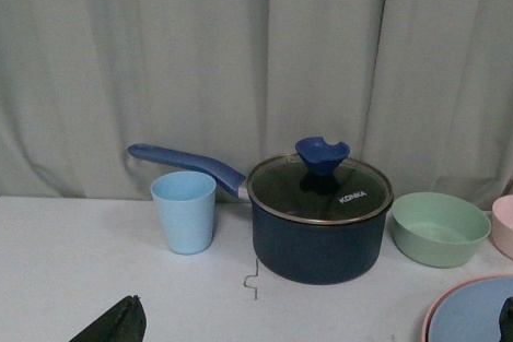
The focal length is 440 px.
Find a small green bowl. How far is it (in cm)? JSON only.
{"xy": [440, 230], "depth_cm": 59.3}
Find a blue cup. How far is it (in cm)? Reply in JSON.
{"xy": [197, 210], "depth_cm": 51.1}
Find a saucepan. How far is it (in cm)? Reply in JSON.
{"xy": [323, 228], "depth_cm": 45.1}
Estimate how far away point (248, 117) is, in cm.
55.7
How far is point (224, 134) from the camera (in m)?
0.572
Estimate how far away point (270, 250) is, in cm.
50.3
